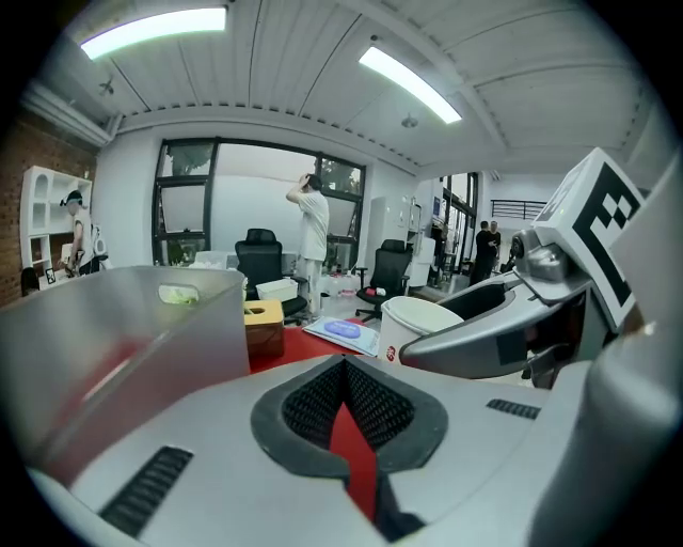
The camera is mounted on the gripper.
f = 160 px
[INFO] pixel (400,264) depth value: 2.02 metres
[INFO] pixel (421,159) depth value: 2.61 metres
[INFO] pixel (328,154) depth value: 2.42 metres
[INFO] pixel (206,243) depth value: 1.96 metres
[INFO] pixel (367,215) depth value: 2.81 metres
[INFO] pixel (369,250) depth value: 2.77 metres
